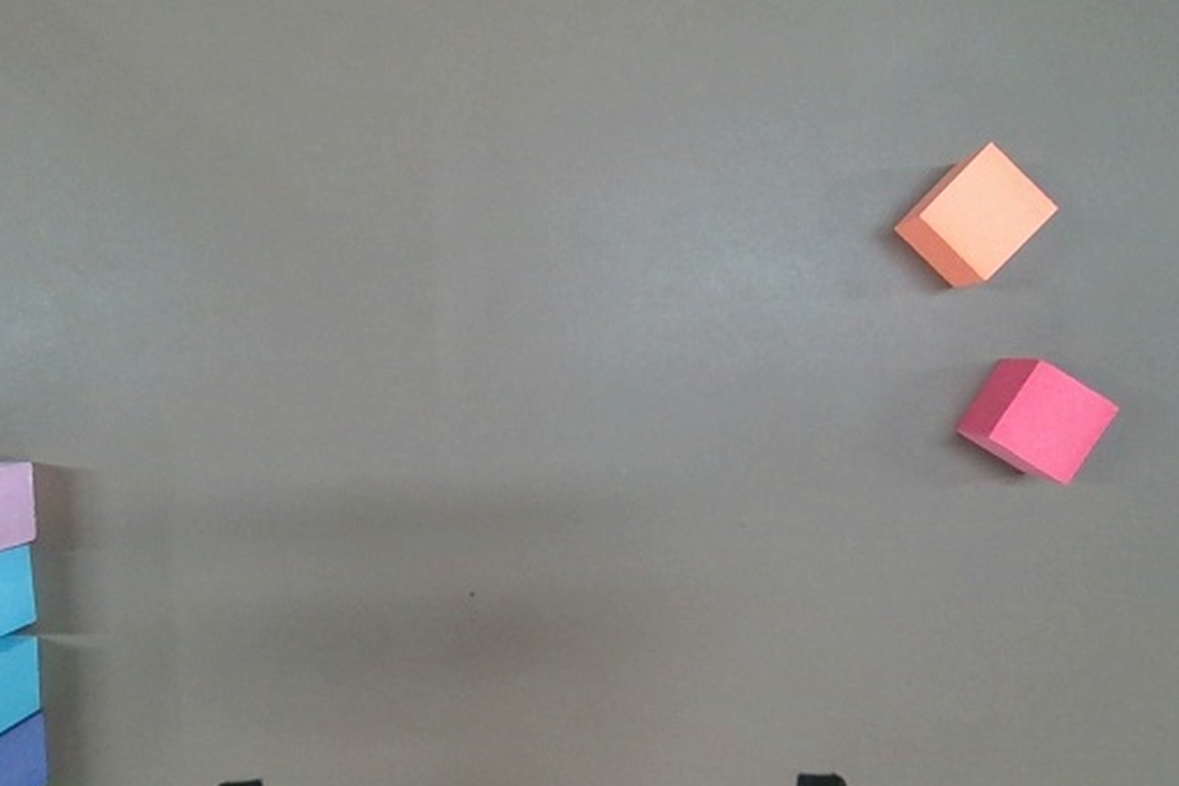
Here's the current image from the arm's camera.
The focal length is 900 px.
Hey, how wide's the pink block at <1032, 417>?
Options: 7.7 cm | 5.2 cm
7.7 cm
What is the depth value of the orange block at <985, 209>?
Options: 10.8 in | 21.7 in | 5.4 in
21.7 in
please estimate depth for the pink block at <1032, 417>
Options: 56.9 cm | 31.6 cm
56.9 cm
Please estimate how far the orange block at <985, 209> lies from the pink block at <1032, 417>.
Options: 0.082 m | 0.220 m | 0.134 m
0.134 m
